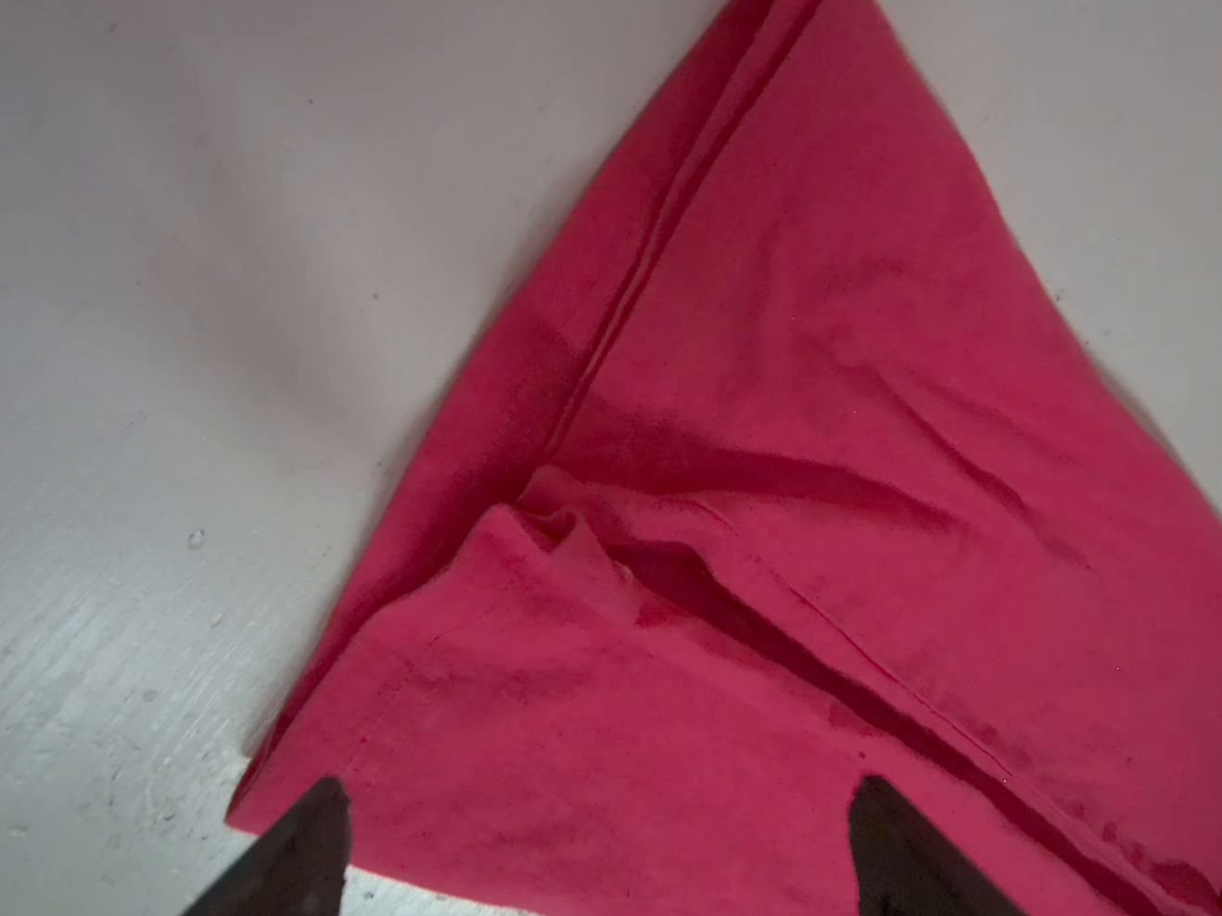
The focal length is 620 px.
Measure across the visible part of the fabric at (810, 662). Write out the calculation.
Physical size ≈ 25.0 cm
Endpoints: (465, 896), (1146, 436)
Size in pixels = sqrt((1146 - 465)^2 + (896 - 436)^2) = 822 px
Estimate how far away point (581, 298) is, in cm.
14.3
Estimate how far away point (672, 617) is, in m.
0.163
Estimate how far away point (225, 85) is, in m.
0.116
